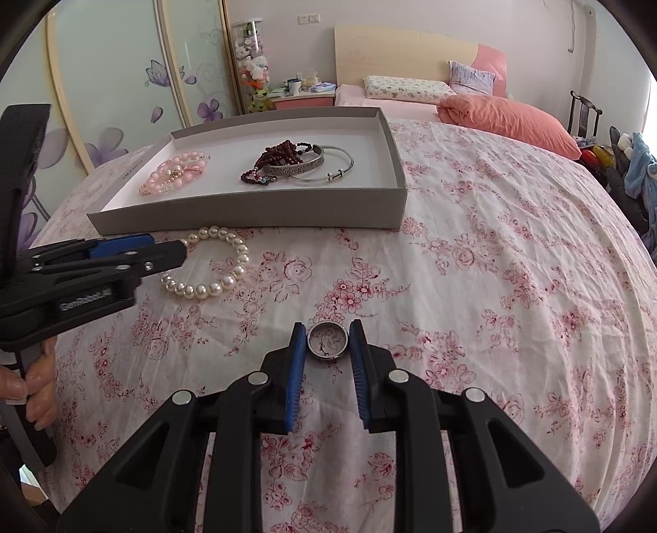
Question: For this image, is the camera closer to the spot at column 189, row 190 or not, when compared with the floral bedspread at column 493, row 262? (Y/N)
Answer: N

Question: Does the spot at column 386, row 180 sit beyond the 0.09m mark from the camera? (Y/N)
Answer: Y

Question: Depth reading at the spot at column 450, row 117?
Answer: Around 1.064m

Question: Taking the spot at column 306, row 250 as the closer one, how much farther is the spot at column 300, row 170?
Answer: Around 0.053m

Question: The spot at column 445, row 136: less than 0.2m from camera? (Y/N)
Answer: N

